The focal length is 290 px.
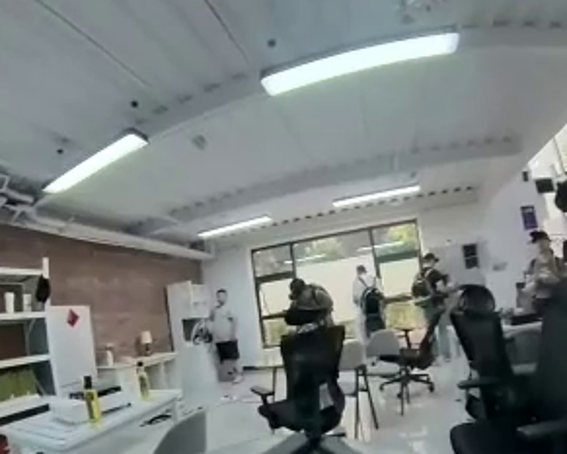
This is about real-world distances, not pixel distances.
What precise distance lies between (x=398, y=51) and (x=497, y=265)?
3.840 meters

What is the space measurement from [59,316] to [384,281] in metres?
4.270

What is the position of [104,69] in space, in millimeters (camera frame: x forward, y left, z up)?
(1864, 1236, 1128)

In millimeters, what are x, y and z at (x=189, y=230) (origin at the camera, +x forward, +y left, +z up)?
(4955, 1576, -38)

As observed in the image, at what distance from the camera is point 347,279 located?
4.408 meters

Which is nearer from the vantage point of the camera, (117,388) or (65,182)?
(117,388)

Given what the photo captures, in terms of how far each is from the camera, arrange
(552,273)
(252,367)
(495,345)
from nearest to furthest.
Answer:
(495,345), (552,273), (252,367)

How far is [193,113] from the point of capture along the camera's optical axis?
2261 mm

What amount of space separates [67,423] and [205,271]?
165.66 inches

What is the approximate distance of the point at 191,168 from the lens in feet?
11.165

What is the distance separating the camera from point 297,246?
4759 mm

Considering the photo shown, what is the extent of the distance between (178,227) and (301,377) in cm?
360.5

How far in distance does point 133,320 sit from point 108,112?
3.239 m

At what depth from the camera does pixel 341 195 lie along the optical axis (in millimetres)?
4383

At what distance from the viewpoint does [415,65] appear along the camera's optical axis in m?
2.133

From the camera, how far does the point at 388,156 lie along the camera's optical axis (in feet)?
11.853

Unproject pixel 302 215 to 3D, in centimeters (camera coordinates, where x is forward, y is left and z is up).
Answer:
(473.7, -30.7, 19.2)

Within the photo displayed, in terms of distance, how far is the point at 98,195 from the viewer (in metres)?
3.567

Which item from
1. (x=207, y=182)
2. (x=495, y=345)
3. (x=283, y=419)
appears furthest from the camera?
(x=207, y=182)

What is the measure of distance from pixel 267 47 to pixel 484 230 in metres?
4.025

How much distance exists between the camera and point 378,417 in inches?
86.87

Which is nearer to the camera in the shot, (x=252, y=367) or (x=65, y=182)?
(x=65, y=182)

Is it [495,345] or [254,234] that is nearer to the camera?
[495,345]
